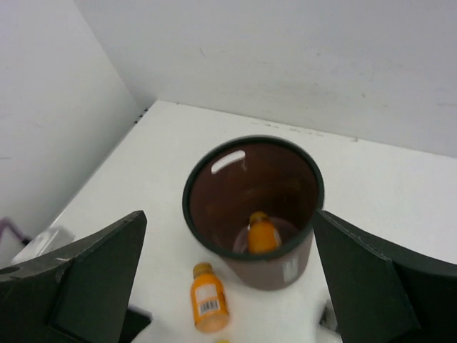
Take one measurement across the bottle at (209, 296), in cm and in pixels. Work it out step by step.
Actual span: about 5.7 cm
Edge pixels: (191, 300), (224, 294)
Span in pixels = sqrt((224 - 191)^2 + (300 - 294)^2) = 34 px
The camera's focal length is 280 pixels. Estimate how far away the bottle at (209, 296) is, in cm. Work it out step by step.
Depth = focal length * actual span / span in pixels = 280 * 5.7 / 34 = 46.9 cm
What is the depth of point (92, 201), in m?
0.75
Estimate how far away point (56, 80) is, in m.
0.77
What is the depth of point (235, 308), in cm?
52.4
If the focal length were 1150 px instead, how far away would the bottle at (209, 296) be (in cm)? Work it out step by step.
Depth = focal length * actual span / span in pixels = 1150 * 5.7 / 34 = 192.8 cm
